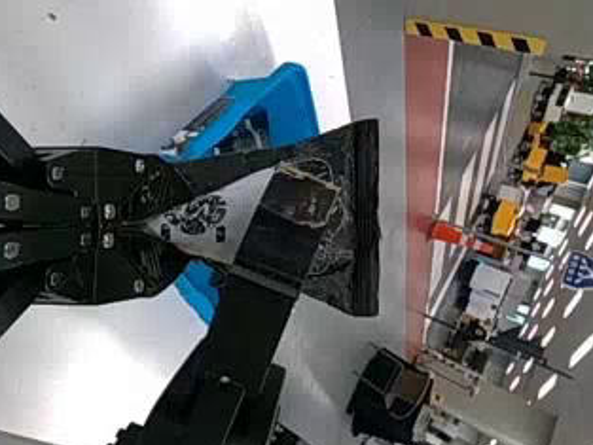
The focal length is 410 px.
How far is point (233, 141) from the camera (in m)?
0.440
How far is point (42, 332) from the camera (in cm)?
35.2
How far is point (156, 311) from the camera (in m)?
0.463
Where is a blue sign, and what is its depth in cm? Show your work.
Pixel: (588, 277)
Edge pixels: (591, 258), (591, 288)
Apparent size = 288 - 258 = 30 px
Real size ≈ 31.0 cm
Depth = focal length * real size / apparent size = 410 * 31.0 / 30 = 423.7 cm
